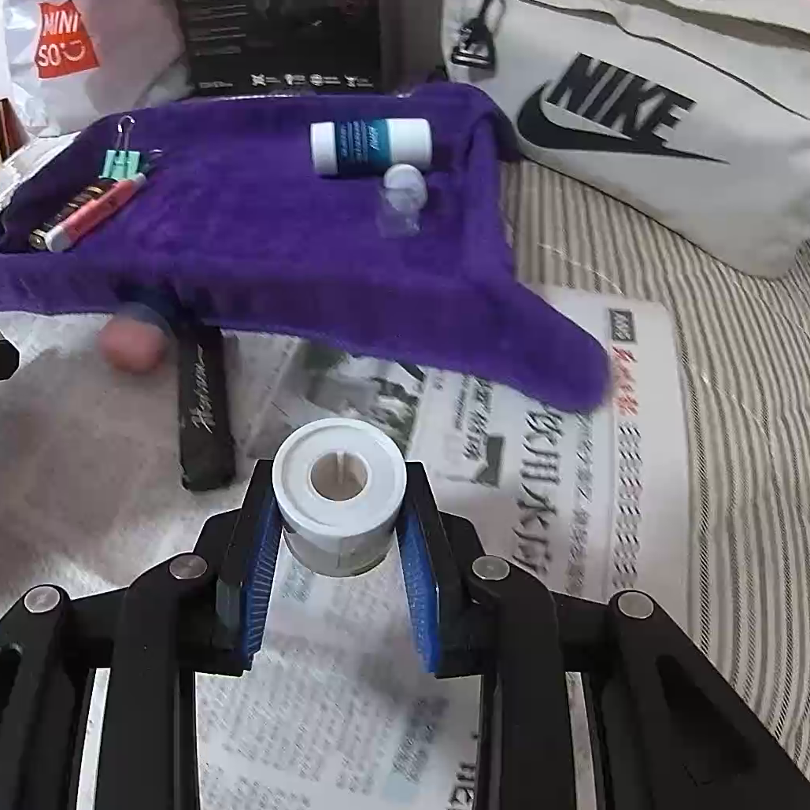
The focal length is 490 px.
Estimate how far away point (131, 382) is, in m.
0.21
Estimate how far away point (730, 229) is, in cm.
22.3
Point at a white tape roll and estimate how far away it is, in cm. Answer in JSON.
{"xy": [340, 475], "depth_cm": 10.8}
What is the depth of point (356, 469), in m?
0.11
